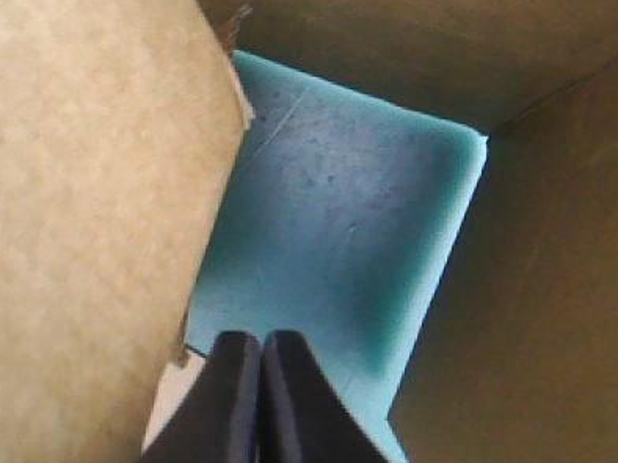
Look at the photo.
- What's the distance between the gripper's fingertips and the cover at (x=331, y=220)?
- 15.4cm.
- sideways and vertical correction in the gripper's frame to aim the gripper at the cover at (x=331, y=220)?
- Right 2.7cm / down 3.6cm.
